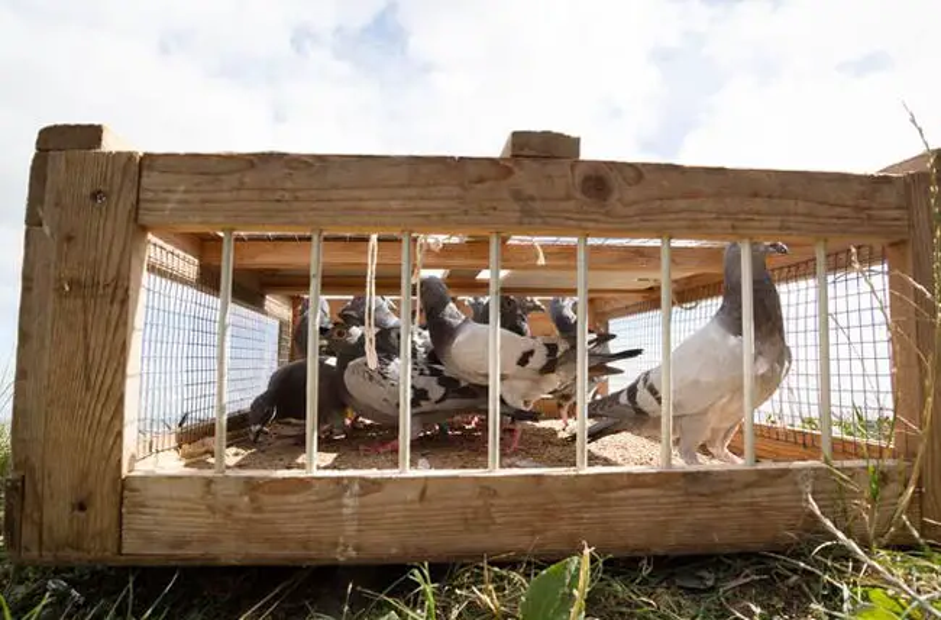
[INFO] estimated 3D distance, the white vertical bar at x=222, y=351 to the wooden plank at x=482, y=514: 339 millimeters.
[INFO] max dimension of the wooden post at x=76, y=346: 465 millimeters.
[INFO] the white vertical bar at x=222, y=351 width (real): 13 millimeters.
[INFO] object width the wooden post at x=76, y=346: 126 millimeters.
[INFO] est. length of the wooden plank at x=482, y=514: 835 millimeters.
[INFO] the white vertical bar at x=222, y=351 estimated length: 270 millimeters.
